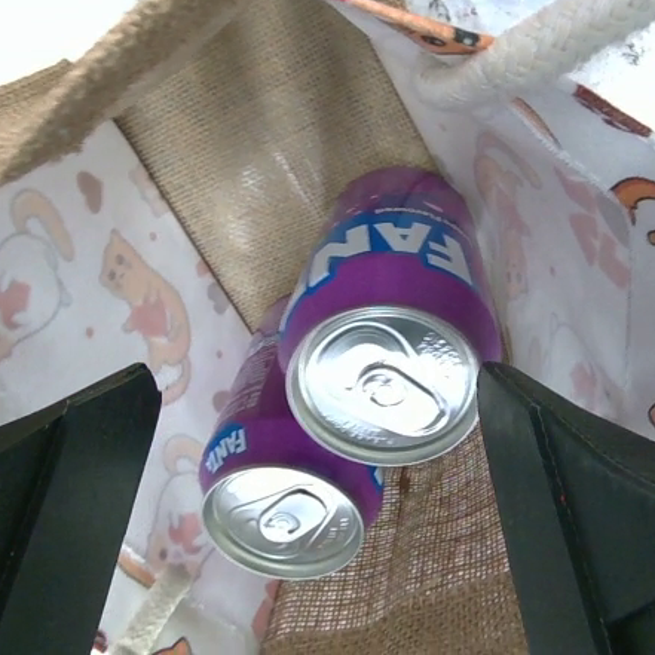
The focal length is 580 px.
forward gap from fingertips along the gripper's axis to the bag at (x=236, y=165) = 12.8 centimeters
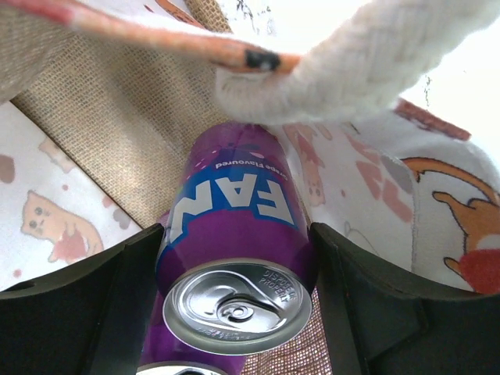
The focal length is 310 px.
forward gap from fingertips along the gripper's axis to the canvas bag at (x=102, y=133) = 6.8 centimeters
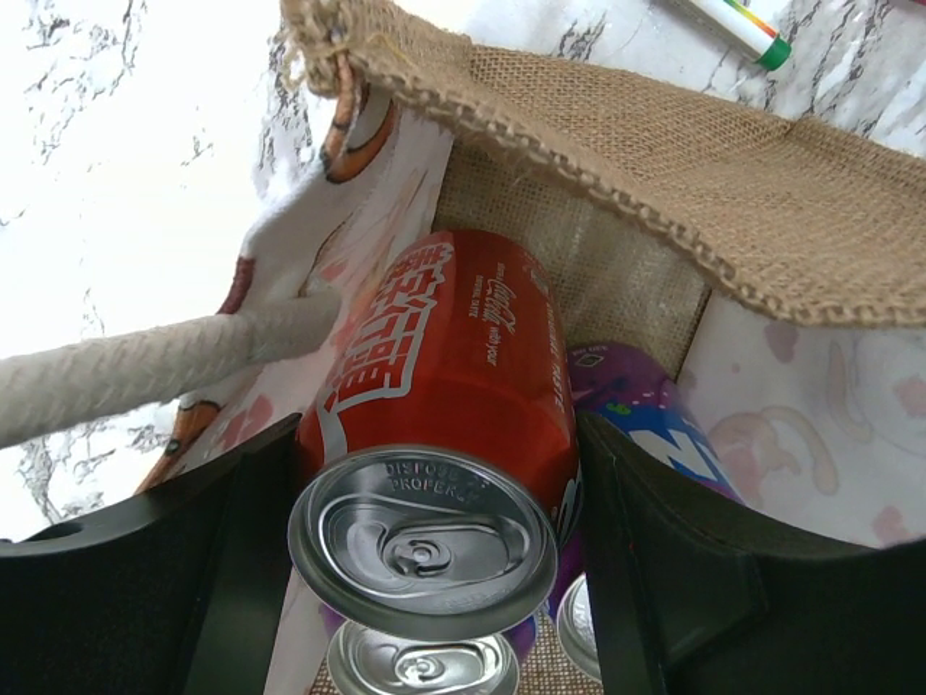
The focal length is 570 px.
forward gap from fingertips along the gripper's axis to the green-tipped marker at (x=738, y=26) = 11.5 centimeters
